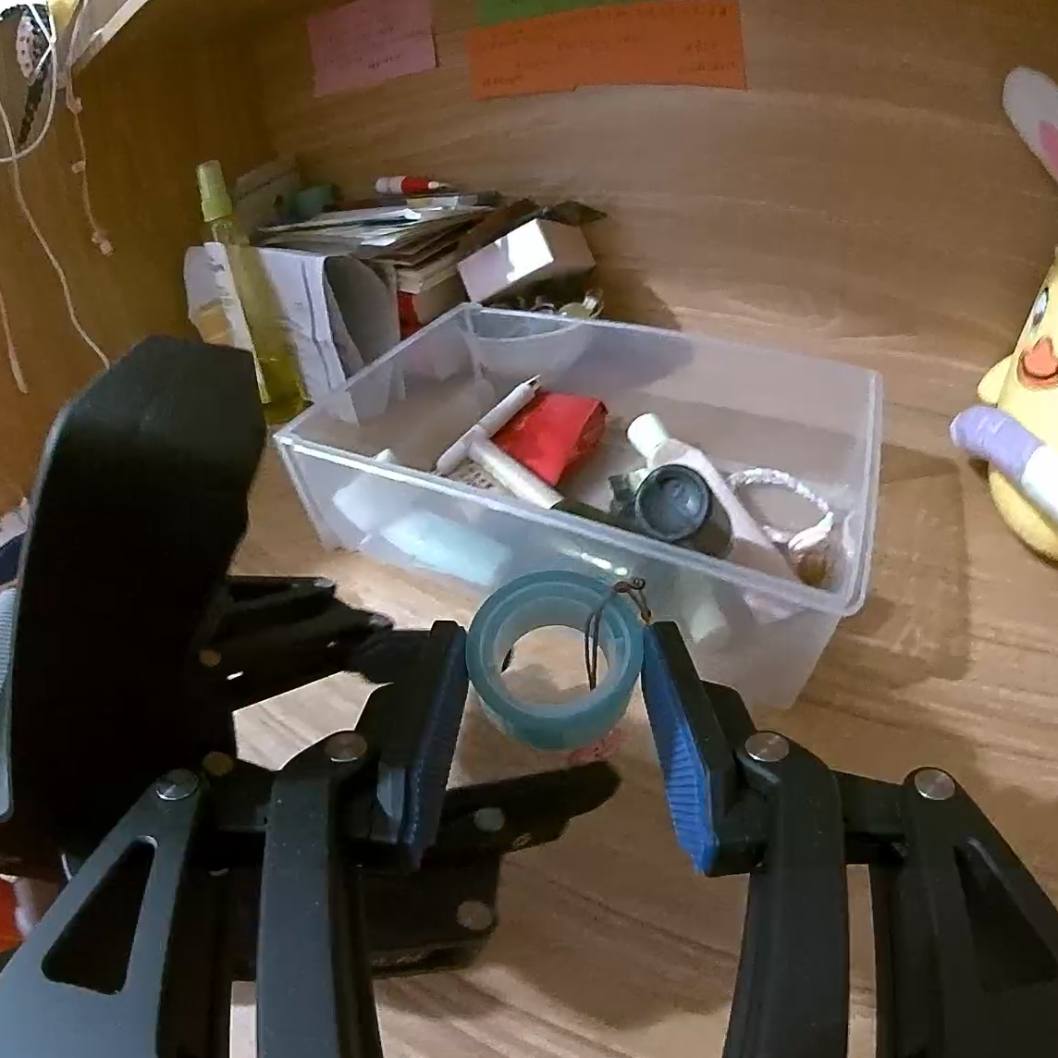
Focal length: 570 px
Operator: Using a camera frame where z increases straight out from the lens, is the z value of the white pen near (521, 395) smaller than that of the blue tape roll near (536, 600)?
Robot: no
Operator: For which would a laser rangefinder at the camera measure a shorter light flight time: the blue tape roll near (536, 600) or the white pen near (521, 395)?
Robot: the blue tape roll
